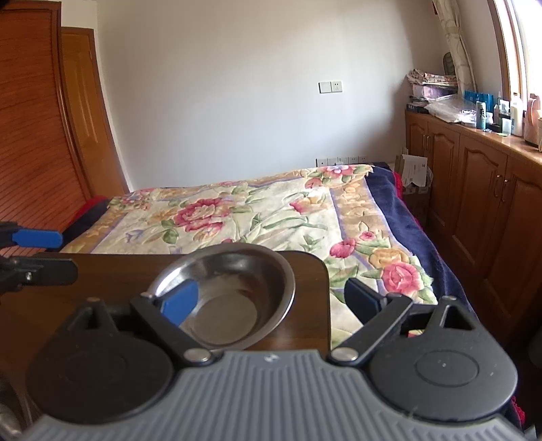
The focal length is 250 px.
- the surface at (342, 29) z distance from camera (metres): 1.348
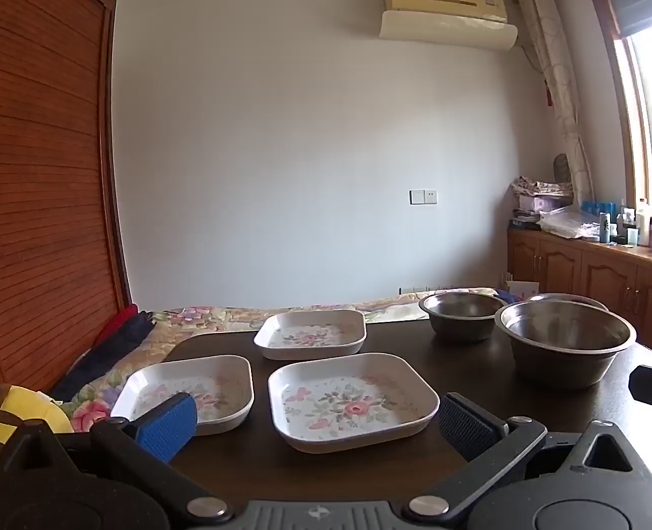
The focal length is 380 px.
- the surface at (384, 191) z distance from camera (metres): 2.181
